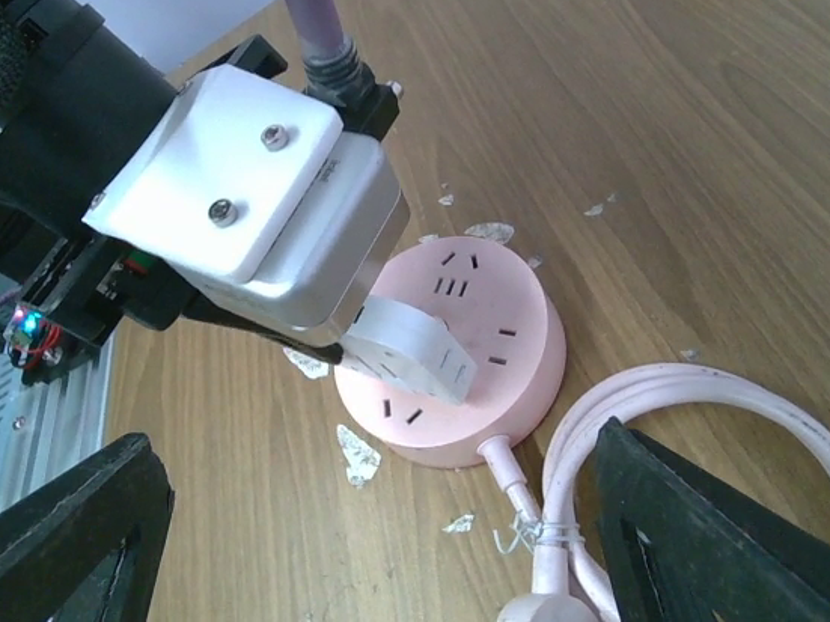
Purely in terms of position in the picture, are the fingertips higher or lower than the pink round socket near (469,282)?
Lower
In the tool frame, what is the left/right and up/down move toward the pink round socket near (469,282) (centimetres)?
4.0 cm right, 5.2 cm down
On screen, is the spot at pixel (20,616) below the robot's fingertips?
Yes
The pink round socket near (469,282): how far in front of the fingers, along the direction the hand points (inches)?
Approx. 6.3 in
